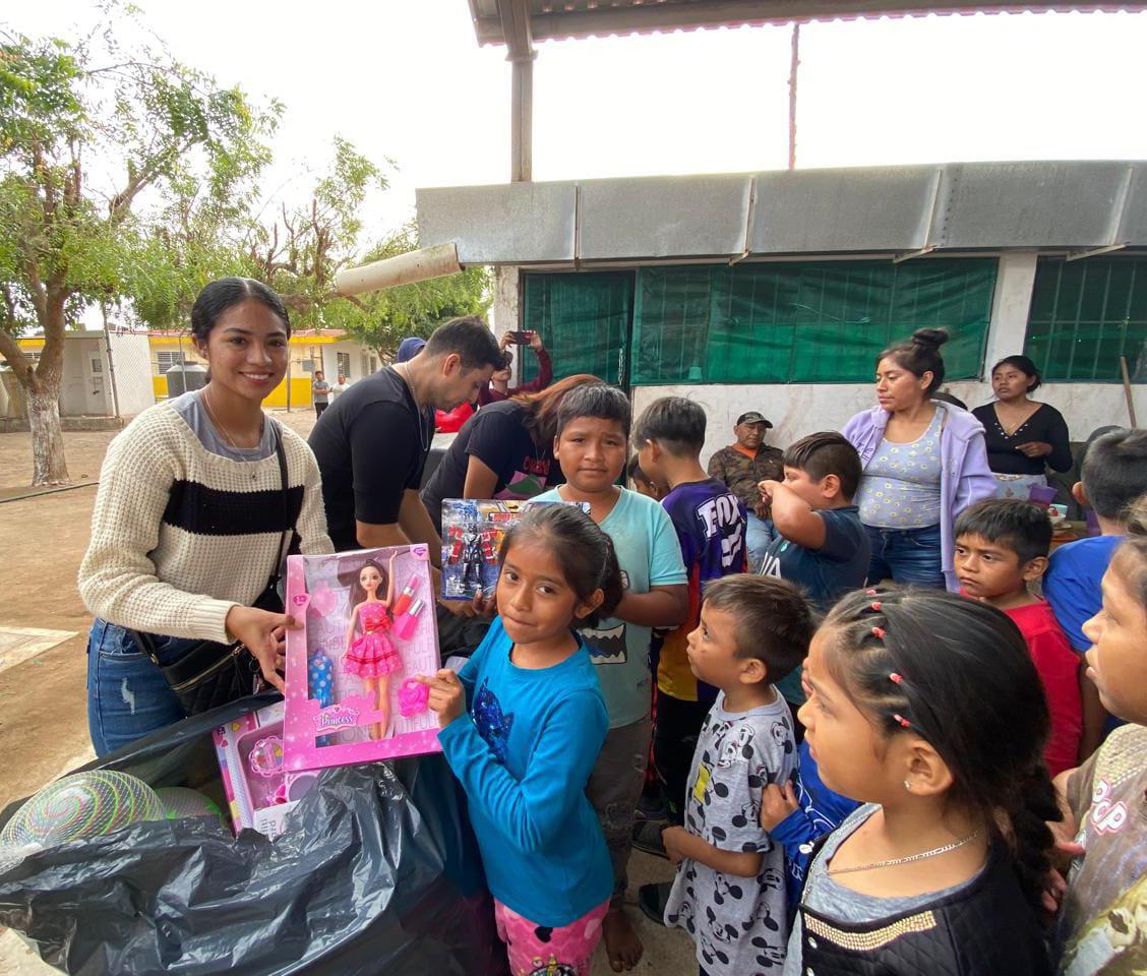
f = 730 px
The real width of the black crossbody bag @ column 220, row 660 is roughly 0.28 m.
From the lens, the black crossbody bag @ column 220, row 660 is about 1.54 m away.
